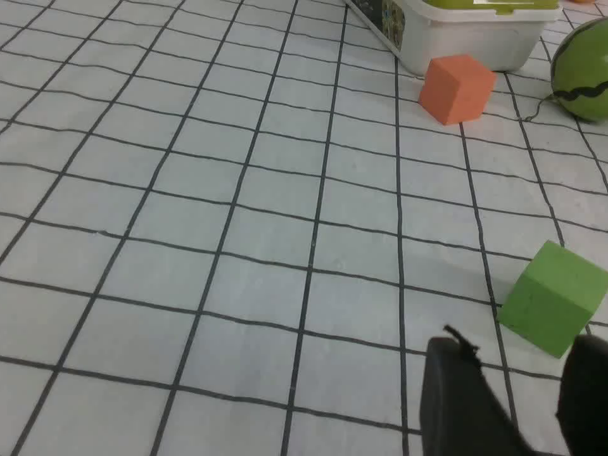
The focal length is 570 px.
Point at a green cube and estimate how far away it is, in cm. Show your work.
Location: (562, 284)
Opposite edges: (528, 340), (580, 257)
Size in the image = sqrt((580 - 528)**2 + (340 - 257)**2) = 98 px
True size ~ 4.7 cm
Distance from the camera = focal length * true size / size in the image = 570 * 4.7 / 98 = 27.3 cm
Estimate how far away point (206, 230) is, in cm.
30.5
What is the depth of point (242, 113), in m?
0.395
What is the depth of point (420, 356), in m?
0.265
